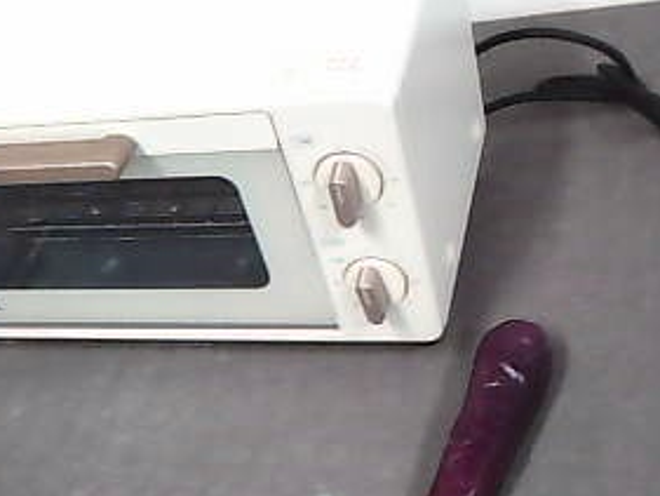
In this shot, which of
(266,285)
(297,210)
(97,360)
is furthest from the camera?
(97,360)

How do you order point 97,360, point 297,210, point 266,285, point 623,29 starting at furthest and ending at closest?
point 623,29 → point 97,360 → point 266,285 → point 297,210

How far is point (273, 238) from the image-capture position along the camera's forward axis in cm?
60.0

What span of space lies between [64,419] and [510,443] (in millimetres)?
294

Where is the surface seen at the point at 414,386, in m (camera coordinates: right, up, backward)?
(0.052, -0.085, -0.642)

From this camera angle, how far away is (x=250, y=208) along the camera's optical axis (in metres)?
0.59

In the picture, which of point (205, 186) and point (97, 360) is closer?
point (205, 186)

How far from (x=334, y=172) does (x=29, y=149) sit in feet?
0.55

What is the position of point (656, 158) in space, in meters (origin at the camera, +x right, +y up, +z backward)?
(0.227, 0.062, -0.746)

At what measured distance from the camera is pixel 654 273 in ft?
2.19

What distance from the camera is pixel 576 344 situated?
25.19 inches

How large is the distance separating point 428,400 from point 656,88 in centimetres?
32.9

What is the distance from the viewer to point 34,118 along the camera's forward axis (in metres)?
0.57

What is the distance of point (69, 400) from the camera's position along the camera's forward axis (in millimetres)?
695

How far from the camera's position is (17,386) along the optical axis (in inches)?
28.14

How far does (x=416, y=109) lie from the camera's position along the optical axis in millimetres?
566

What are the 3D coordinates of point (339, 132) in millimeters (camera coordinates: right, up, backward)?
(5, 57, -536)

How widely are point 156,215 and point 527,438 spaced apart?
0.25m

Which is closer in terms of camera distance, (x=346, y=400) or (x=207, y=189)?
(x=207, y=189)

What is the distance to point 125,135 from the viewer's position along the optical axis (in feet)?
1.86

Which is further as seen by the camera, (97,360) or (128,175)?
(97,360)

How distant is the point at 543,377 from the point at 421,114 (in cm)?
16.4

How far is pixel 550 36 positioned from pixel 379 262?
36.1cm
